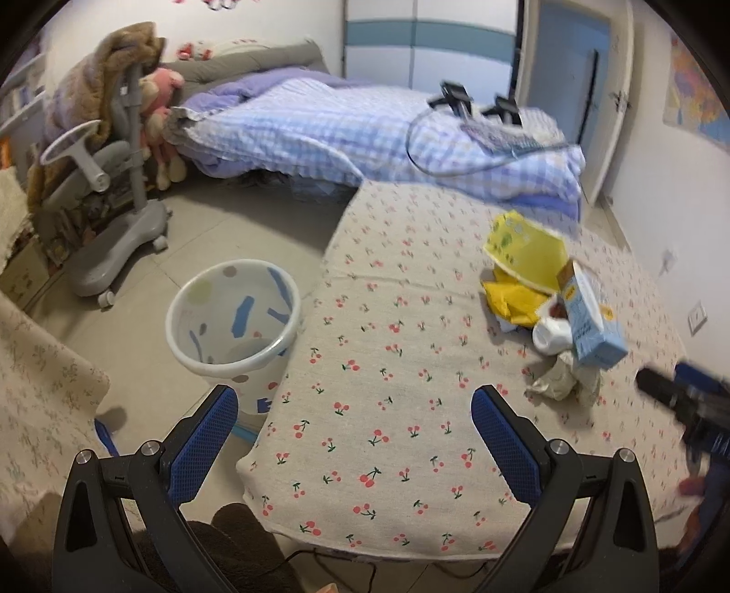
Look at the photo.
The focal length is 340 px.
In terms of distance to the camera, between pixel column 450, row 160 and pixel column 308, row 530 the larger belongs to pixel column 450, row 160.
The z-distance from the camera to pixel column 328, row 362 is 29cm.
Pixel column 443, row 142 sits 56cm from the camera.
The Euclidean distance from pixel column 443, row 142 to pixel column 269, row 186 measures 97cm.
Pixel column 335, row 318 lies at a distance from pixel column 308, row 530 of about 23cm.
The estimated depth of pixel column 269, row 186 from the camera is 126cm.
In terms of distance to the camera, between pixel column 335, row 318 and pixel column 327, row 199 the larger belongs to pixel column 327, row 199.
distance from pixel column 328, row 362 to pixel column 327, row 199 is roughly 97cm
